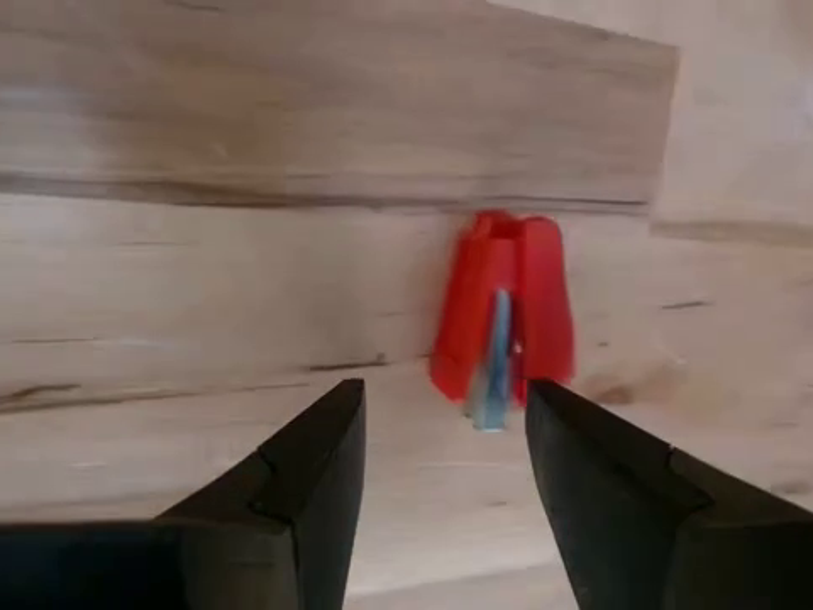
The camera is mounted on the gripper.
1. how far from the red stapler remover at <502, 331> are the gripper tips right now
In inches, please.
Approx. 0.6 in.
